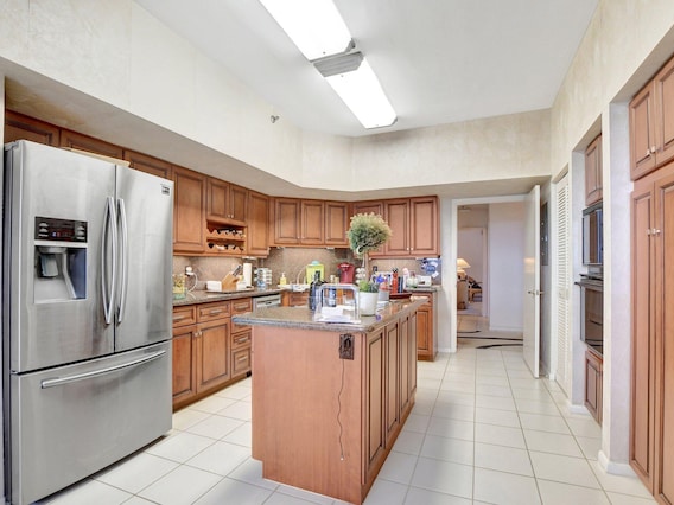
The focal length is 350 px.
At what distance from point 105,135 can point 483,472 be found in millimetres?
3450

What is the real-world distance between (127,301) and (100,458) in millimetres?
918

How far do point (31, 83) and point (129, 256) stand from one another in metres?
1.07

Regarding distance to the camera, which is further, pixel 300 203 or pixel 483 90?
pixel 300 203

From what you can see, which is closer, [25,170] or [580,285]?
[25,170]

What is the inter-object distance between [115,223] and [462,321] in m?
7.24

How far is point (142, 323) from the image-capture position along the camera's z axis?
2.38 meters

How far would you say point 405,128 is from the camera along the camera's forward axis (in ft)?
14.6

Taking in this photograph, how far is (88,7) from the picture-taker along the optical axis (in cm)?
204

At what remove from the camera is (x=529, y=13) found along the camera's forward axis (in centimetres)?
236

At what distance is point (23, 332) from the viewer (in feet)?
5.88

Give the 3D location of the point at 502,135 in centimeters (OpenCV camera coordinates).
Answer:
(190, -134, 402)

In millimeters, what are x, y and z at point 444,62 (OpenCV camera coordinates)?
(899, -1593, 2932)

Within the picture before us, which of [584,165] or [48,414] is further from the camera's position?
[584,165]

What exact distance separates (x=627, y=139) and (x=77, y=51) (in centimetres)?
323

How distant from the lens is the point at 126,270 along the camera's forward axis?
7.34 ft

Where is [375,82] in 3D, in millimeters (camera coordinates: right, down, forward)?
(339, -1493, 3081)

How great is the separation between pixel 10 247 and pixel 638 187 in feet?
11.2

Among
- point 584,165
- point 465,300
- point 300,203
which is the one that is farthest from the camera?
point 465,300

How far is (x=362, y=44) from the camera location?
8.73ft

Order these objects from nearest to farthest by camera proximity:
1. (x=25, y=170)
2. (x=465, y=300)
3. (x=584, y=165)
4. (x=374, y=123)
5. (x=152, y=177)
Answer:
(x=25, y=170) < (x=152, y=177) < (x=584, y=165) < (x=374, y=123) < (x=465, y=300)

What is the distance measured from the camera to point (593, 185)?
2630 millimetres

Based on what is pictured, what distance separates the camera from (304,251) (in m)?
5.54
